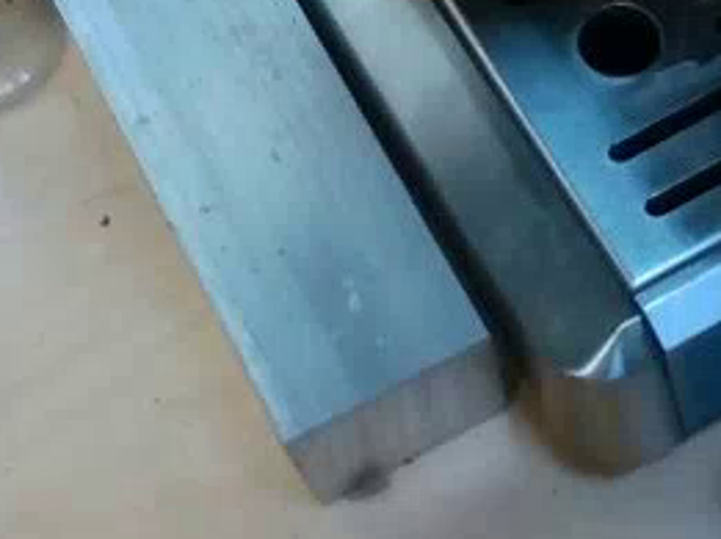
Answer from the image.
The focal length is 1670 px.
**Question:** Let me know the depth of the long metal bar seen at <183, 17>. Use centimeters. No need to be exact. Number only.
**Answer:** 40

**Question:** Tell me the distance from the viewpoint to the wooden table seen at <45, 429>. Use centimeters. No need to be exact. Number only.
**Answer:** 42

**Question:** I'd like the distance from the camera to the surface at <299, 73>. Use centimeters. No need to be exact. Number only.
**Answer:** 39

**Question:** Check whether the distance from the camera to the surface at <711, 275> is below 60 cm. Reply YES or NO.
**Answer:** YES.

**Question:** Is the gap between the camera and the surface at <142, 341> smaller than 60 cm? Reply YES or NO.
**Answer:** YES.

**Question:** Looking at this photo, what's the depth of the surface at <504, 92>, in centimeters? No need to be exact. Number only.
**Answer:** 38

